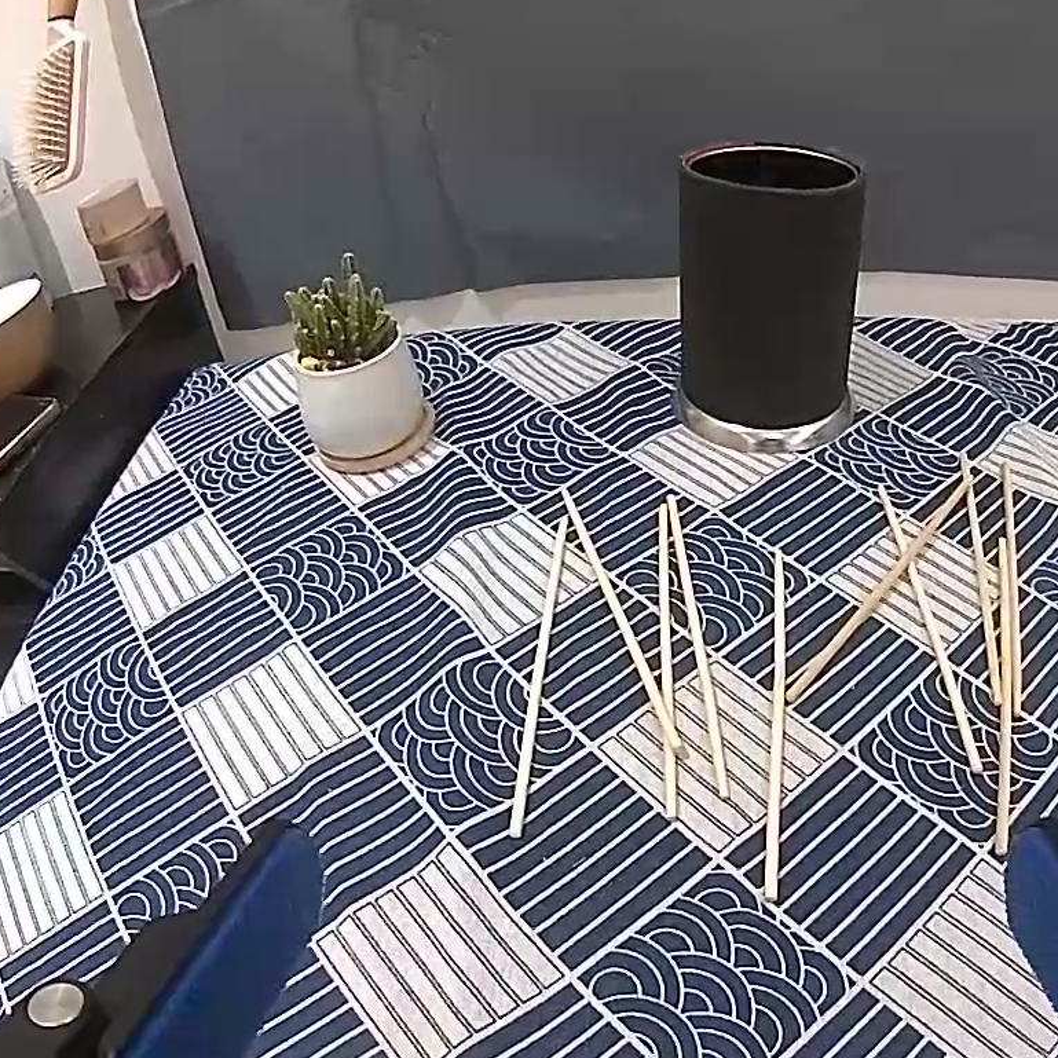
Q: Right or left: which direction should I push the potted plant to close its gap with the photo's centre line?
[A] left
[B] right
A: [B]
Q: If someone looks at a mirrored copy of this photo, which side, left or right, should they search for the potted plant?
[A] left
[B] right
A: [B]
